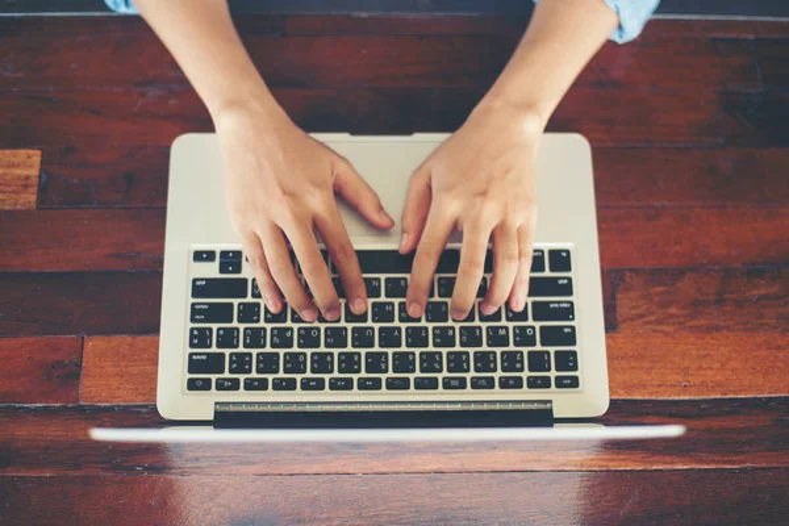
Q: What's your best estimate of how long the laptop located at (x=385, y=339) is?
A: Best guess, 32.1 centimeters.
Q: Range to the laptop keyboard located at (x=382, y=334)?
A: The laptop keyboard located at (x=382, y=334) sits about 61.9 centimeters away.
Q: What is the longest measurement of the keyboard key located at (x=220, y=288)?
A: That's around 4.0 centimeters.
